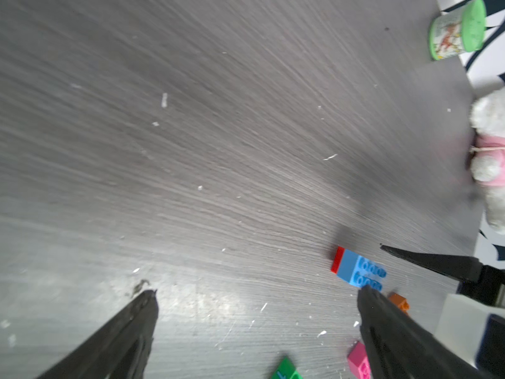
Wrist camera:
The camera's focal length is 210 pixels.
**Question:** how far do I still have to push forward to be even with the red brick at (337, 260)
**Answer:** 132 millimetres

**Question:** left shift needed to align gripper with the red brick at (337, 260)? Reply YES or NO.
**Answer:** NO

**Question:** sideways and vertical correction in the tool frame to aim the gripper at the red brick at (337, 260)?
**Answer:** 102 millimetres to the right; 111 millimetres down

